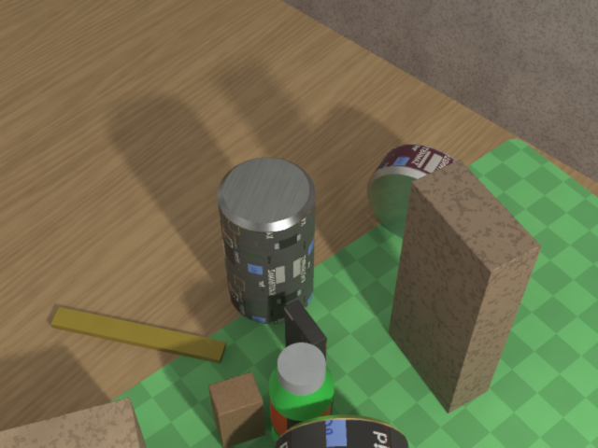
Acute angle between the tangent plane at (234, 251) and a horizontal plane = 90 degrees
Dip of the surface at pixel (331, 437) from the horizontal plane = 10 degrees
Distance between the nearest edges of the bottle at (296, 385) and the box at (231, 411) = 0.2 inches
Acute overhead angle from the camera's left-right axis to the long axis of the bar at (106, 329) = 13 degrees
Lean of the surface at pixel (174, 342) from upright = 90 degrees
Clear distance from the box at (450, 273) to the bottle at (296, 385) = 2.9 inches
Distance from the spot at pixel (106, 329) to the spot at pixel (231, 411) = 5.6 inches
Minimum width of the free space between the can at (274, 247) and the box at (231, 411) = 2.6 inches
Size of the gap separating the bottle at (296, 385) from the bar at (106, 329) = 2.2 inches
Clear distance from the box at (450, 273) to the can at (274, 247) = 2.5 inches
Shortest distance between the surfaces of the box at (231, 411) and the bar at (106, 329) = 1.6 inches
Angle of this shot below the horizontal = 52 degrees
